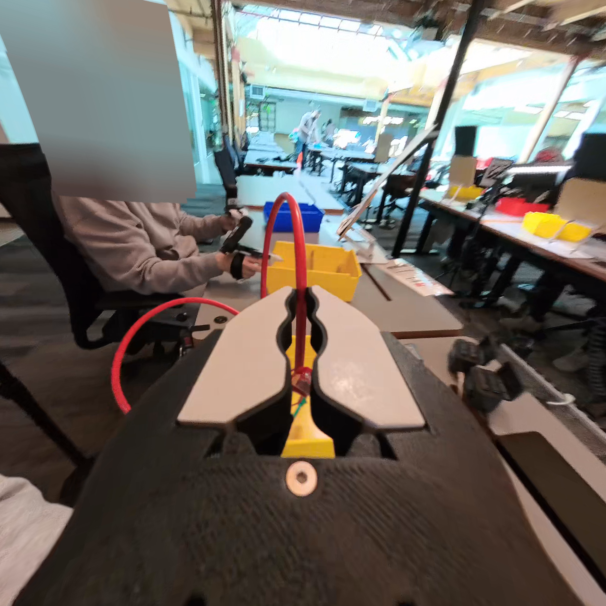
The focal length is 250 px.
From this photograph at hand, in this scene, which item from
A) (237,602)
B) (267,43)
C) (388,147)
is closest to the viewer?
(237,602)

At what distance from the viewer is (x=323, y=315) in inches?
4.14

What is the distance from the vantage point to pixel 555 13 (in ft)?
14.977

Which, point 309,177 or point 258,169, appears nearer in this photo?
point 258,169

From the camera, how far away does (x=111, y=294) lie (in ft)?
2.603

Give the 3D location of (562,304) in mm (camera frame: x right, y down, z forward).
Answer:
(2260, 12, 2213)

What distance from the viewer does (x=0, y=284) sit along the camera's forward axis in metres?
1.980

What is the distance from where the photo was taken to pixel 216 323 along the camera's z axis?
2.186ft

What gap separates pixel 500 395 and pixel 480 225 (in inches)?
71.64

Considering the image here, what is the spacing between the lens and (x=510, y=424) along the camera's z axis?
1.635 ft

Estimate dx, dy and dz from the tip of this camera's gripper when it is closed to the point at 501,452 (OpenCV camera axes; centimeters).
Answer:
(36.0, 27.8, 31.6)

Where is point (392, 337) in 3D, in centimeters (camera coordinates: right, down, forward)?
(3.3, 1.3, 9.4)

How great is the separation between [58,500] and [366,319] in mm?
1404

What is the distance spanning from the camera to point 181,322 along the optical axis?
900mm

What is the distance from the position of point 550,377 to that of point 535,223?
1.017m

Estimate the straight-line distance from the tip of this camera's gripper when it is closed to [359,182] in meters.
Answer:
5.033

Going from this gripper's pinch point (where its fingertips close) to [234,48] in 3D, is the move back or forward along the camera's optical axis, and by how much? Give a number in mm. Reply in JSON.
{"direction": "forward", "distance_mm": 4840}

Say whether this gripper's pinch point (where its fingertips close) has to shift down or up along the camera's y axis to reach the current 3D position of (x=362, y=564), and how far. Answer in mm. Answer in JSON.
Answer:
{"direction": "down", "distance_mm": 49}

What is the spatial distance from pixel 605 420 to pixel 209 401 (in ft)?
7.150

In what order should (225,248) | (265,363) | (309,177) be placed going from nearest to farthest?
(265,363) → (225,248) → (309,177)

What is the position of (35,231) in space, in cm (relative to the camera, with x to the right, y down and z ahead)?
(-74.7, -20.1, 71.1)

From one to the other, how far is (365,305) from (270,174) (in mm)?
3622

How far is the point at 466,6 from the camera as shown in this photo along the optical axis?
172.59 inches

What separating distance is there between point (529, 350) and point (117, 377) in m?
2.194

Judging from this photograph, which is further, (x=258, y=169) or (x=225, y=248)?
(x=258, y=169)

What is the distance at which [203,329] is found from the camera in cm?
64.0

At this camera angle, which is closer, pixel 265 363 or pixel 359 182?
pixel 265 363
